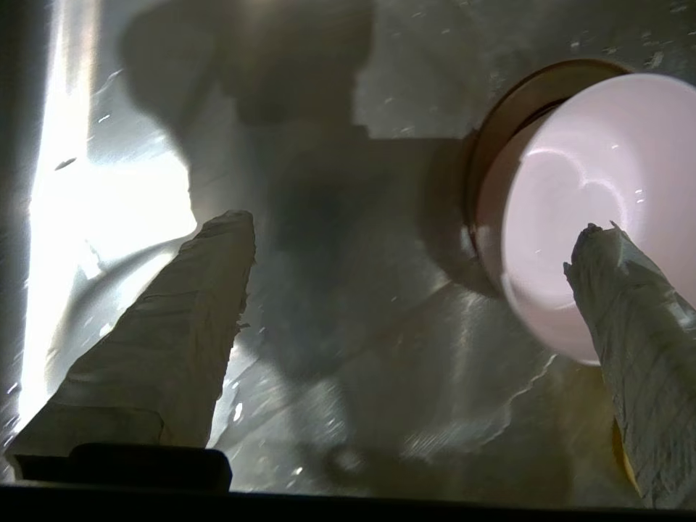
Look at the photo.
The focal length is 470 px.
> Where along the depth axis is the spot at pixel 594,197, counting from the camera (millimeters)? Answer in a sentence.
Along the camera's viewing axis, the spot at pixel 594,197 is 237 millimeters out.
> Looking at this photo, what's the depth of the spot at pixel 467,216 (millimeters)? Answer in a sentence.
The spot at pixel 467,216 appears at a camera distance of 229 millimeters.
> Are the camera and the spot at pixel 588,77 separated by more than 100 millimeters? Return a boolean.
true
> Measure the spot at pixel 465,188 to the spot at pixel 467,216, straight line. [millimeters] Answer in a sentence.
The straight-line distance between the spot at pixel 465,188 and the spot at pixel 467,216 is 14 millimeters.
